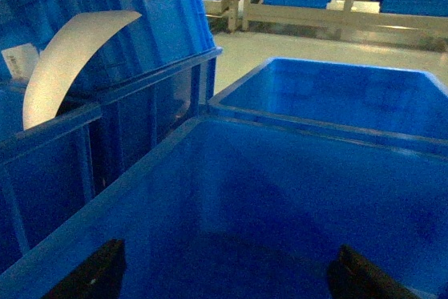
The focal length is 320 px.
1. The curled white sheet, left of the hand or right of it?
left
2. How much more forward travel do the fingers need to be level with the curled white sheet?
roughly 28.8 cm
